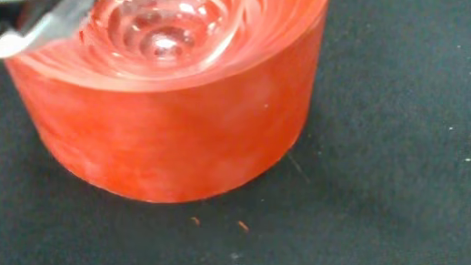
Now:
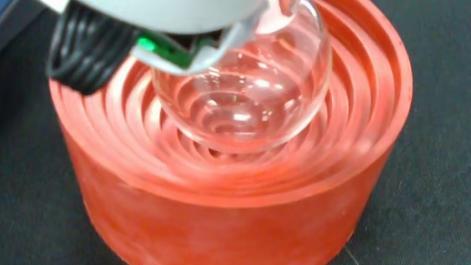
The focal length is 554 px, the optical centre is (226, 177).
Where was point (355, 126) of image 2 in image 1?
[280, 20]
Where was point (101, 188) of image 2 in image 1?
[27, 86]
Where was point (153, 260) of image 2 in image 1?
[91, 165]
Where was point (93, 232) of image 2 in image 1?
[41, 144]
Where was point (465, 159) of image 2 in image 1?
[415, 67]
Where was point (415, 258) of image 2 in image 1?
[355, 160]
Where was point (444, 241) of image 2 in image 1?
[386, 144]
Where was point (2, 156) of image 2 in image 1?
out of view
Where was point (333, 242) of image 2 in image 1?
[266, 141]
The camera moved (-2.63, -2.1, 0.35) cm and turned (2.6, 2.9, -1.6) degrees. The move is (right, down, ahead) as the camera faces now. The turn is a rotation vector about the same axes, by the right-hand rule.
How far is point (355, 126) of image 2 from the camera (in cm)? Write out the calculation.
Same point in image 1: (280, 20)
Lens distortion: small
Without the rotation = (280, 20) rotated by (-2.6, -2.9, 1.6) degrees = (255, 49)
Parallax in x = 255 - 355 = -100 px
Pixels from centre = 255 - 226 = 29 px
Depth = (focal length * move right - pixels from centre * move ahead) / parallax = (554 * (-2.63) - 29 * 0.35) / (-100) = (-1457.02 - 10.15) / (-100) = -1467.17 / (-100) = 14.7 cm
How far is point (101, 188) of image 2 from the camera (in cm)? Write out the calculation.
Same point in image 1: (27, 86)
Lens distortion: small
Without the rotation = (27, 86) rotated by (-2.6, -2.9, 1.6) degrees = (-1, 104)
Parallax in x = -1 - 101 = -102 px
Pixels from centre = -1 - 226 = -227 px
Depth = (focal length * move right - pixels from centre * move ahead) / parallax = (554 * (-2.63) - (-227) * 0.35) / (-102) = (-1457.02 - (-79.45)) / (-102) = -1377.57 / (-102) = 13.5 cm
